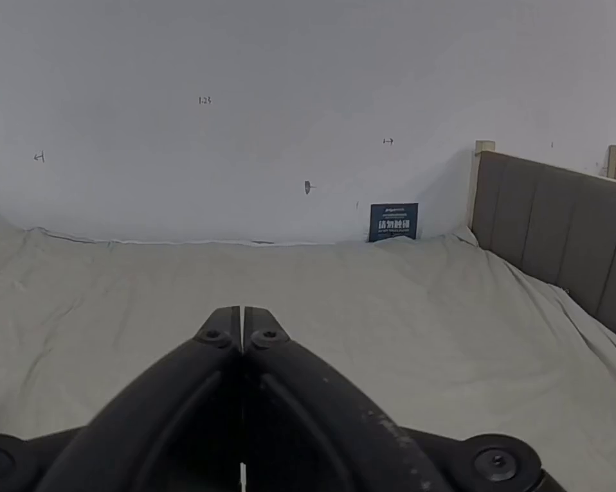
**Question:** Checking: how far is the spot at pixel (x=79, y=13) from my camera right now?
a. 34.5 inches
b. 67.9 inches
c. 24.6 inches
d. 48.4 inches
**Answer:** a

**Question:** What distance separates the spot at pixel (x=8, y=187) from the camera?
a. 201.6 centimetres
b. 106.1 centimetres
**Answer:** b

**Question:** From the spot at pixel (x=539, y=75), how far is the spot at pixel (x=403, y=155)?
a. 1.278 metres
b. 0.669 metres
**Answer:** b

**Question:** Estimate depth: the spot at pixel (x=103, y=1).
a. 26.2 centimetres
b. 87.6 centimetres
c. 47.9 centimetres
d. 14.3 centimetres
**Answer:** b

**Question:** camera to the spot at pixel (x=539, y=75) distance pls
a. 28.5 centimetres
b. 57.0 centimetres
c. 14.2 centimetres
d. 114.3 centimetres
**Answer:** d

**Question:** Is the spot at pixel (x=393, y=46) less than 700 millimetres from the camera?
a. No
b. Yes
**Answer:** a

